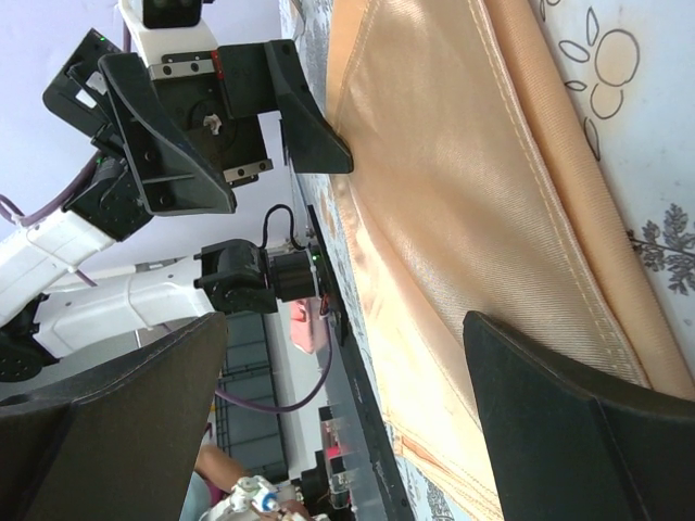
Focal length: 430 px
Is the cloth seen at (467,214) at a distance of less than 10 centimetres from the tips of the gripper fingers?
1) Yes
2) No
1
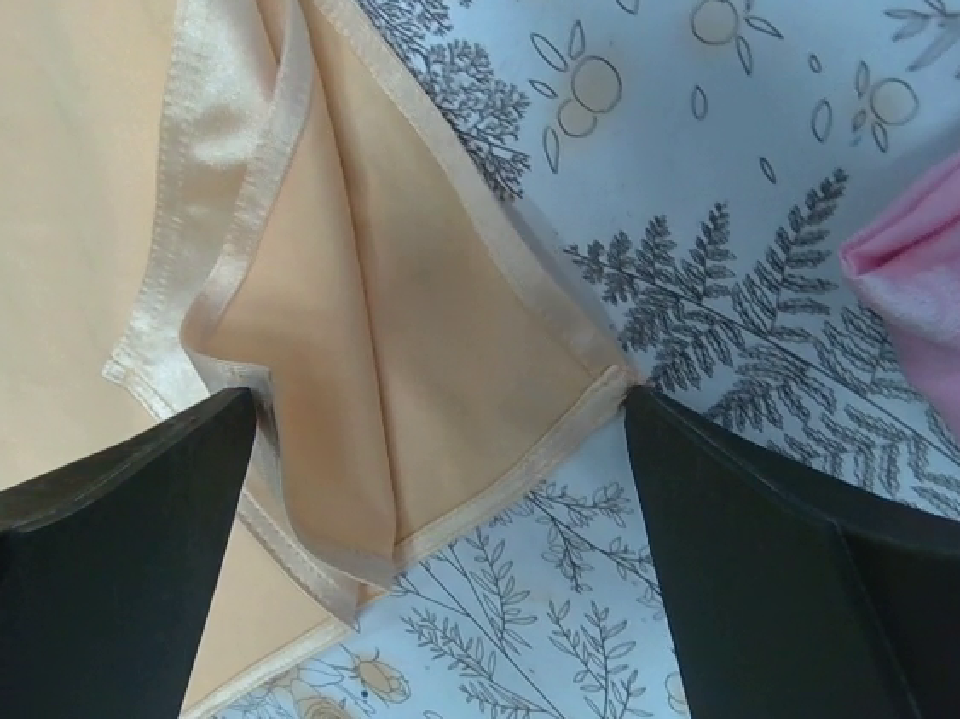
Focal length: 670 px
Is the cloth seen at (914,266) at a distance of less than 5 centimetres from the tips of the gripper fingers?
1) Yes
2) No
2
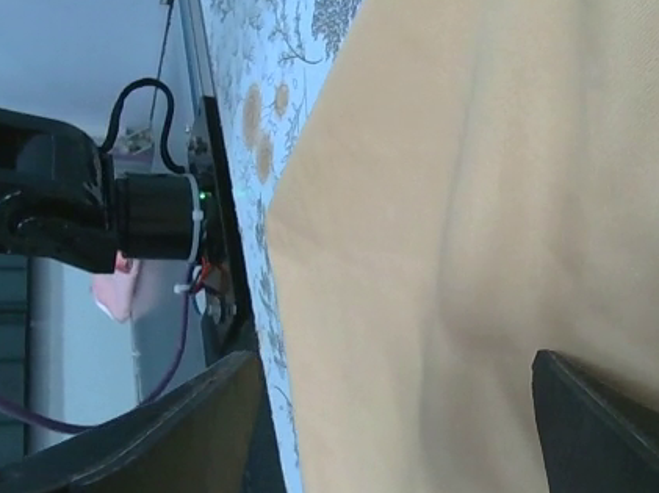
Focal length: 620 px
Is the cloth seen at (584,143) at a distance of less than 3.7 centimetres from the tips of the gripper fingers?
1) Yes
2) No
2
